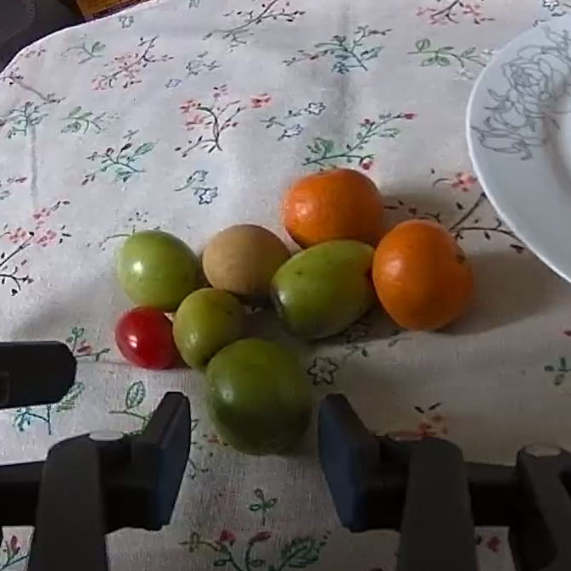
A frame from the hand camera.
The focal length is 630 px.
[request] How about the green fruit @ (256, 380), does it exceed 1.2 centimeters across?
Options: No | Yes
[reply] Yes
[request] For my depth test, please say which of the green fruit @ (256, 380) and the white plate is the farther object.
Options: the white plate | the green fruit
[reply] the white plate
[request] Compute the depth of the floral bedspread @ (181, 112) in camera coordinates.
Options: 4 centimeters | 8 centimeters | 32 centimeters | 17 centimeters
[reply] 32 centimeters
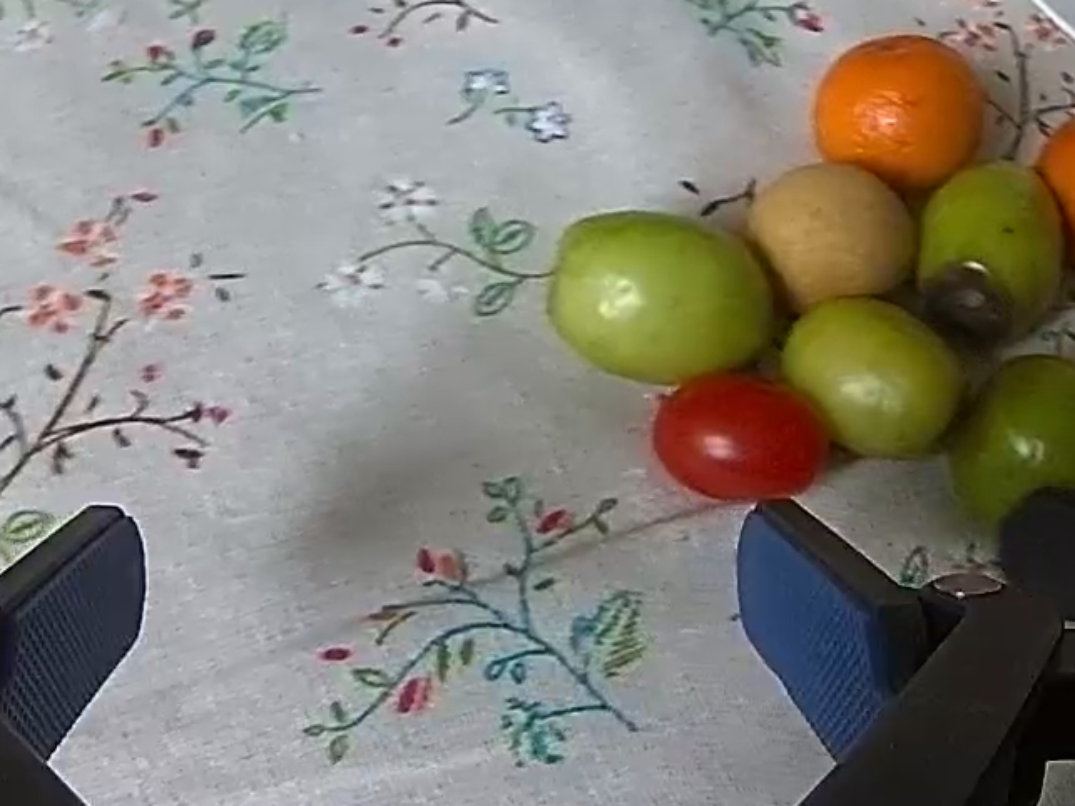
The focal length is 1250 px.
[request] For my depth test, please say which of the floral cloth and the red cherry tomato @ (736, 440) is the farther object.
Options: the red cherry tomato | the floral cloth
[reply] the floral cloth
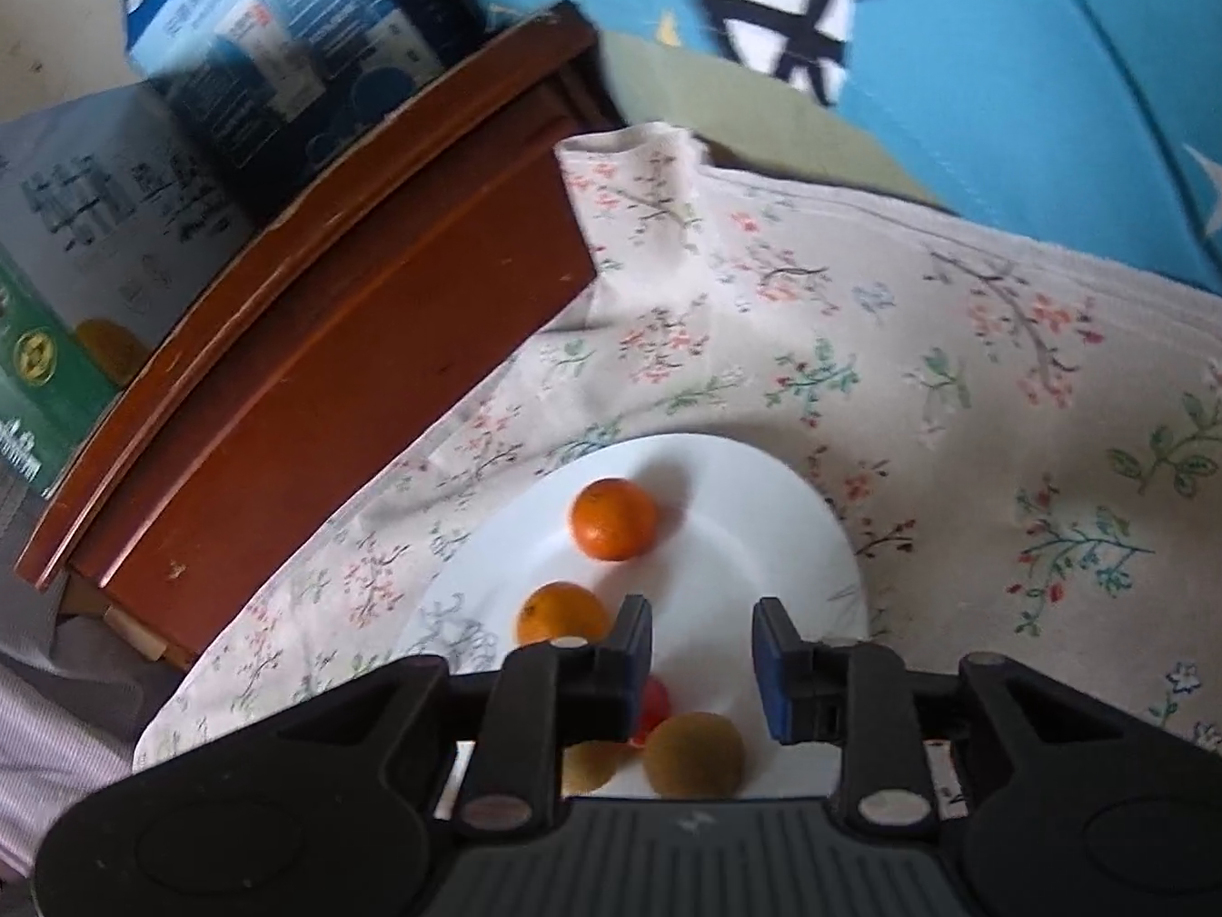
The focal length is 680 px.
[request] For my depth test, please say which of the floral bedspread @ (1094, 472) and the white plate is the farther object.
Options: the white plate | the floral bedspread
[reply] the white plate
